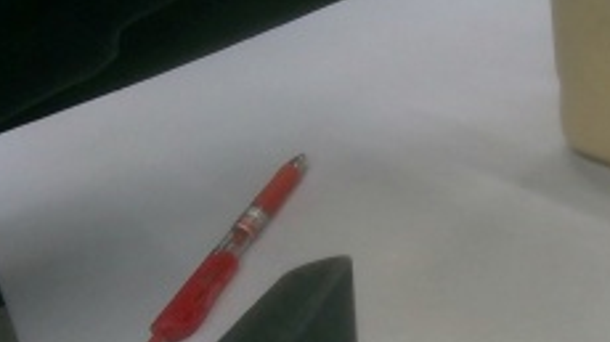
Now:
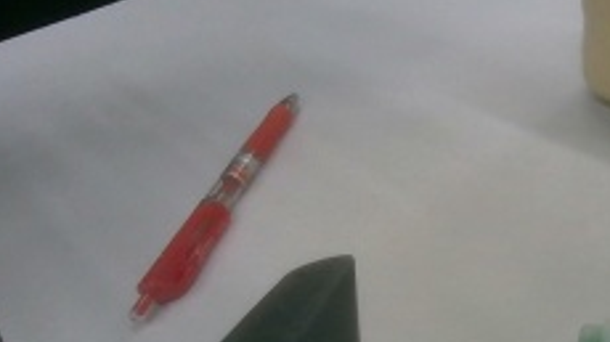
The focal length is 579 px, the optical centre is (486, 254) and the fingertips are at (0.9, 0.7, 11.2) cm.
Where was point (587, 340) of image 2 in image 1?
out of view
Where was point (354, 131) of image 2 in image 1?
[354, 186]
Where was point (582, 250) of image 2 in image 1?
[552, 289]
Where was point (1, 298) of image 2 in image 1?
[31, 340]
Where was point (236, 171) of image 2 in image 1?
[245, 224]
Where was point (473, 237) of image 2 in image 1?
[455, 279]
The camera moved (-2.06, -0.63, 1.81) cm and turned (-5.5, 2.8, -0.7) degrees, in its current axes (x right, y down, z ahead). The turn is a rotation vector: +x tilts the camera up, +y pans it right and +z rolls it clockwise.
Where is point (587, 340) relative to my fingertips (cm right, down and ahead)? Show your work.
In image 1: out of view, so can't triangulate
Depth ≈ 17.6 cm
Right of the camera = (x - centre x) × depth / focal length = (587 - 486) × 17.6 / 579 = 3.1 cm
Down from the camera = (y - centre y) × depth / focal length = (340 - 254) × 17.6 / 579 = 2.6 cm
From the fingertips = (right, down, depth) - fingertips = (3.1, 2.6, 17.6) - (0.9, 0.7, 11.2) = (2.2, 1.9, 6.4) cm
Is that point where the fingertips would close? no
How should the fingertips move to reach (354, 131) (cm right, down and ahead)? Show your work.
In image 1: (354, 186)
Lens distortion: small
With the camera's turn undone = (354, 186) rotated by (5.5, -2.8, 0.7) degrees = (323, 126)
Shift in x = 323 - 354 = -31 px
Pixels from centre = 323 - 486 = -163 px
Depth = (focal length × move right - pixels from centre × move ahead) / shift = (579 × (-2.06) - (-163) × 1.81) / (-31) = (-1192.74 - (-295.03)) / (-31) = -897.71 / (-31) = 29.0 cm
Right of the camera = (x - centre x) × depth / focal length = (354 - 486) × 29.0 / 579 = -6.6 cm
Down from the camera = (y - centre y) × depth / focal length = (131 - 254) × 29.0 / 579 = -6.2 cm
From the fingertips = (right, down, depth) - fingertips = (-6.6, -6.2, 29.0) - (0.9, 0.7, 11.2) = (-7.5, -6.9, 17.8) cm
Is that point where the fingertips would close? no
